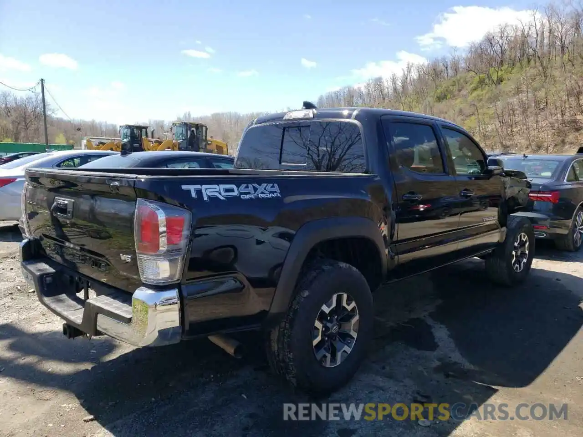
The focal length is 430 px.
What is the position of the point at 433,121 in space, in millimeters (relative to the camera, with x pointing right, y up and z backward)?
(1394, 948, -4168)

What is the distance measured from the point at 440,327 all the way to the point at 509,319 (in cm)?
82

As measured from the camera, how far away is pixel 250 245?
2430mm

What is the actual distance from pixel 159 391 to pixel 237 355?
0.86 metres

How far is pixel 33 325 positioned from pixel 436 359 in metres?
3.77

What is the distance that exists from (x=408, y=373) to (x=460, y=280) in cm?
281

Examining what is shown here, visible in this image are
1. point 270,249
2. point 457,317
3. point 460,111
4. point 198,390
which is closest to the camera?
point 270,249

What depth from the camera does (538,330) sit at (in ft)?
13.5

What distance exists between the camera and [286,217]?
8.56 feet

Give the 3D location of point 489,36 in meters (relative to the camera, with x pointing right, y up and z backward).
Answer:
(19.93, 18.37, -42.88)

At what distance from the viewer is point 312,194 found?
2801 millimetres

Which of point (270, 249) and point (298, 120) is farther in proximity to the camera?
point (298, 120)

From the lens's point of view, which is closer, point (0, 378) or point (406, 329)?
point (0, 378)

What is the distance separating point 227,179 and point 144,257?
2.03 ft

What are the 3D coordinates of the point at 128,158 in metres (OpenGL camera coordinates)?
(-2.54, 0.94, -6.64)

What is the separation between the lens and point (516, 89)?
34.0 metres

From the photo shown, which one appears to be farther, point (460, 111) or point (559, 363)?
point (460, 111)

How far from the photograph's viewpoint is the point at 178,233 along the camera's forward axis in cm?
216

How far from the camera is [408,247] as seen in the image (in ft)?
12.0

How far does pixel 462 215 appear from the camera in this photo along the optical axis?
4.24 metres

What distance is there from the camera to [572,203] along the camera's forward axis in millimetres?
6793

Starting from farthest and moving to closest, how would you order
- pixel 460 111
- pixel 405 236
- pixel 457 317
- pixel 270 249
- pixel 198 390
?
pixel 460 111 → pixel 457 317 → pixel 405 236 → pixel 198 390 → pixel 270 249

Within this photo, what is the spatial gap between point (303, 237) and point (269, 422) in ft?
3.84
